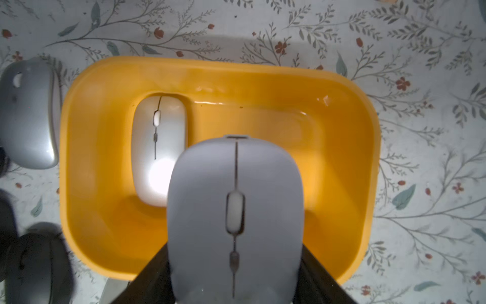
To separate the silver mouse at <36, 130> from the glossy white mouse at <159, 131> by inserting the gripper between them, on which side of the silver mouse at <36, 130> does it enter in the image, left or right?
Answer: Right
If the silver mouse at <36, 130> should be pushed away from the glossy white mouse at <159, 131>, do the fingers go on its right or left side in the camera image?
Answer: Right
